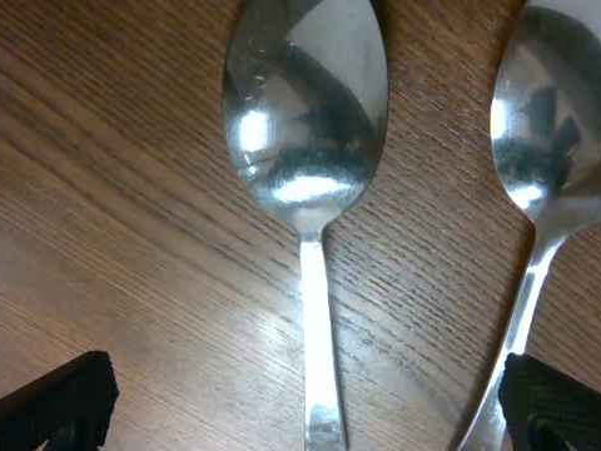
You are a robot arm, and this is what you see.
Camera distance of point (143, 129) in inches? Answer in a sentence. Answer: Along the camera's viewing axis, point (143, 129) is 4.8 in out.
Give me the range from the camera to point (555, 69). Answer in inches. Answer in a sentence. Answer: The distance between the lens and point (555, 69) is 3.8 in.
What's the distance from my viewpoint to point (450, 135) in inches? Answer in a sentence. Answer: In this image, the depth of point (450, 135) is roughly 4.4 in.
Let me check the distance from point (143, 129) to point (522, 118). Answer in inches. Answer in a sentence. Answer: The estimated distance from point (522, 118) to point (143, 129) is 4.2 in.
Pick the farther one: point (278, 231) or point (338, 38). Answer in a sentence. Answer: Of point (278, 231) and point (338, 38), the more distant from the viewpoint is point (278, 231).
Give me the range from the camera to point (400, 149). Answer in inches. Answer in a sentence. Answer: As far as I can tell, point (400, 149) is 4.5 in from the camera.
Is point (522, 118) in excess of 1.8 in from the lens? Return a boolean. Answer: True
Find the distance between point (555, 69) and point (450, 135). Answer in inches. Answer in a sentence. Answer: The direct distance between point (555, 69) and point (450, 135) works out to 1.1 in.
